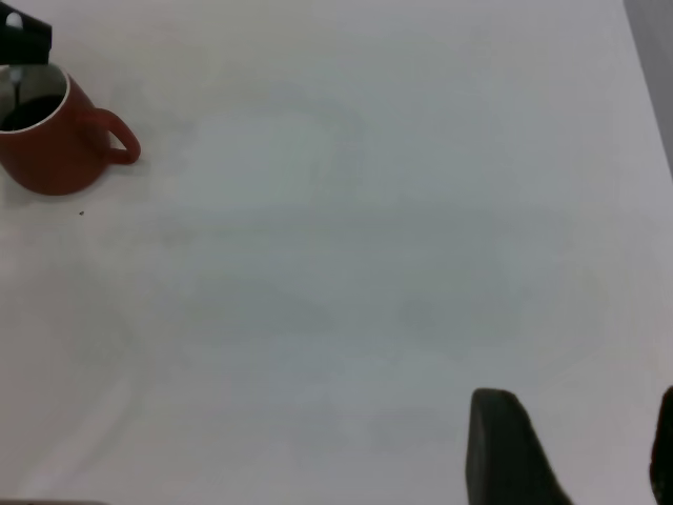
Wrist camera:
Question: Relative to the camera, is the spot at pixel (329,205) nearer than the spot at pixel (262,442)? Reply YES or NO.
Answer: NO

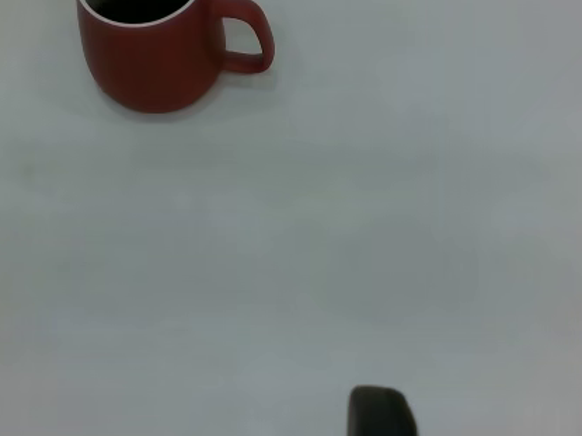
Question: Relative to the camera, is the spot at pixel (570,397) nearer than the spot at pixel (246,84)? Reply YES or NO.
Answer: YES

